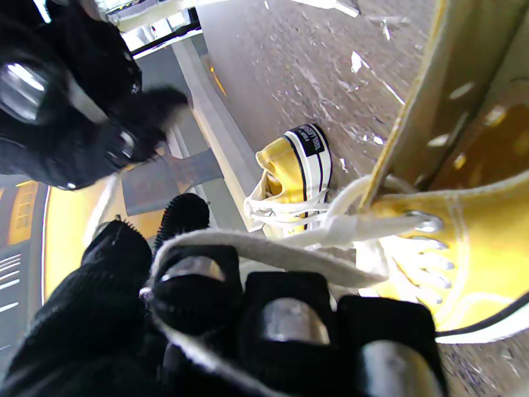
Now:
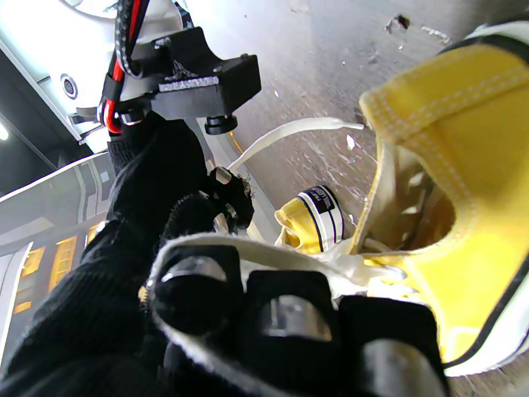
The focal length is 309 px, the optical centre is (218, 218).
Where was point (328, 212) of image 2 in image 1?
[317, 155]
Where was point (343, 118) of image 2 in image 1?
[350, 30]
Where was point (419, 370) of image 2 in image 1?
on the gripper
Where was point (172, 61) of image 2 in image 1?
out of view
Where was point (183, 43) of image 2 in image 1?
out of view
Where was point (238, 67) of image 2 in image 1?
out of view
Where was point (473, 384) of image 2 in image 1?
[464, 347]
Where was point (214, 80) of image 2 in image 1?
out of view
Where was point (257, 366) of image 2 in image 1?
on the gripper
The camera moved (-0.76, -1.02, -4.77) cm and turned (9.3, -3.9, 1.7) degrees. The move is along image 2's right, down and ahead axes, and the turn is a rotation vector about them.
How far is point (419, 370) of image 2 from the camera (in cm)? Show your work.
Same point in image 1: it moves with the camera, so can't triangulate
Depth ≈ 7.4 cm
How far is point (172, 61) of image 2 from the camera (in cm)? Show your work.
Same point in image 1: out of view, so can't triangulate
Depth ≈ 16.3 cm
